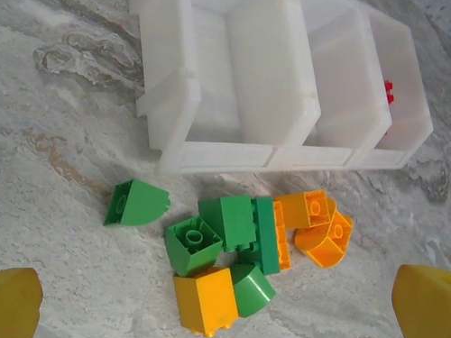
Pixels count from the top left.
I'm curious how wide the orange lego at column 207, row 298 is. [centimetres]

4.3 centimetres

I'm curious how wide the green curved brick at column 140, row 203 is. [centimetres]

3.0 centimetres

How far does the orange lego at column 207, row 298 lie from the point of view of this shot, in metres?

0.250 metres

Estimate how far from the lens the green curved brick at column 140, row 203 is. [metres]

0.236 metres

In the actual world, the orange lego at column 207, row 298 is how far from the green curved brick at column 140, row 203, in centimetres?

8.4 centimetres

